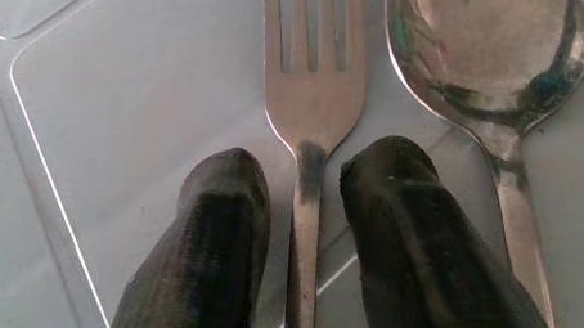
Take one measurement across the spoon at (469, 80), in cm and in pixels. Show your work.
Actual size ~ 3.4 cm
Opposite edges: (396, 71), (567, 94)
Apparent size = sqrt((567 - 396)**2 + (94 - 71)**2) = 173 px
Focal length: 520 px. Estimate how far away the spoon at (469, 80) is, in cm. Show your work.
Distance = focal length * actual size / apparent size = 520 * 3.4 / 173 = 10.2 cm
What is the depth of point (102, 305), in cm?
10.1
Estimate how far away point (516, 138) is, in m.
0.10
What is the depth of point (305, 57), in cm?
11.9
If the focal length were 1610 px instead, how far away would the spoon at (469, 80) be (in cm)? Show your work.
Distance = focal length * actual size / apparent size = 1610 * 3.4 / 173 = 31.6 cm
